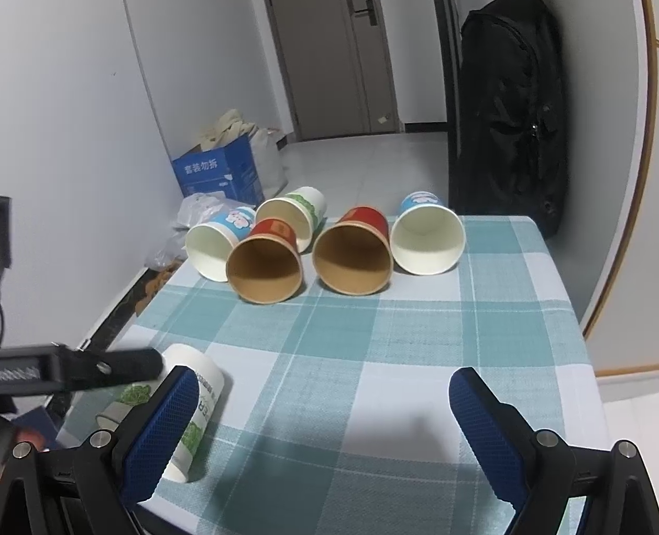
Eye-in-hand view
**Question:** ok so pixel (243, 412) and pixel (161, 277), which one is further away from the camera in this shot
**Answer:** It would be pixel (161, 277).

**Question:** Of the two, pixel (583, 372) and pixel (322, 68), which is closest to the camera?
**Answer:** Pixel (583, 372) is the nearer one.

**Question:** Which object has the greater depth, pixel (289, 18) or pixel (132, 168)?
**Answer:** Pixel (289, 18) is the more distant one.

